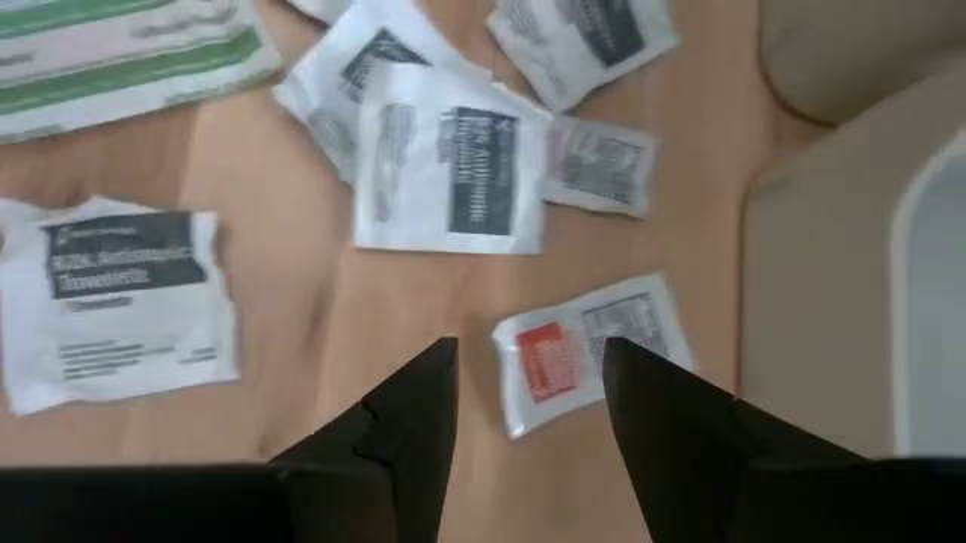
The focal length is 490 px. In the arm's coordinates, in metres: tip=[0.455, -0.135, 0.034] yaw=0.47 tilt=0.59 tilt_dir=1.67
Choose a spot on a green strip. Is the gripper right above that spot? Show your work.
Green strip: at (76, 85)
Where the gripper would land: (497, 356)
Gap right in the picture ≈ -0.113 m
Gap up in the picture ≈ 0.066 m
Picture right, in the arm's axes = (cos(yaw), sin(yaw)) = (cos(0.47), sin(0.47)) = (0.892, 0.453)
Picture up, in the arm's axes = (-sin(yaw), cos(yaw)) = (-0.453, 0.892)
Move = gap right × picture right + gap up × picture up = -0.113 × (0.892, 0.453) + 0.066 × (-0.453, 0.892) = (-0.131, 0.008) m
New position = tip + move = (0.455, -0.135) + (-0.131, 0.008) = (0.324, -0.127) m
Distance to move = √((-0.131)² + 0.008²) = 0.131 m
Lined up (within 0.02 m)? 0.131 ≥ 0.02, so no
